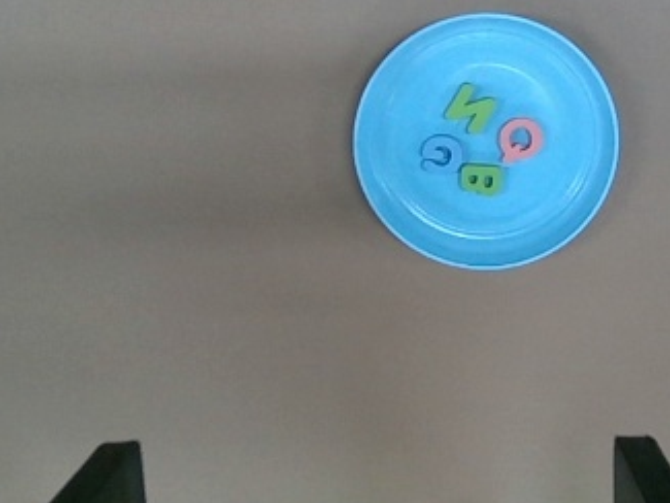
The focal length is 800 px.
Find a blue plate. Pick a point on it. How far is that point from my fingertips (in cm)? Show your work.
Where the fingertips would meet: at (378, 452), depth ≈ 16.4 cm
Blue plate: at (489, 122), depth ≈ 61.3 cm
Ahead = object depth − fingertip depth = 61.3 − 16.4 = 44.9 cm
Right of the fingertips ≈ 5.5 cm
Down from the fingertips ≈ -9.0 cm
Total distance = √(ahead² + right² + down²) = √(44.9² + 5.5² + (-9.0)²) = 46.1 cm
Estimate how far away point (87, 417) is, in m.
0.708
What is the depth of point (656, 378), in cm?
66.9
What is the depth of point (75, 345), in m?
0.689
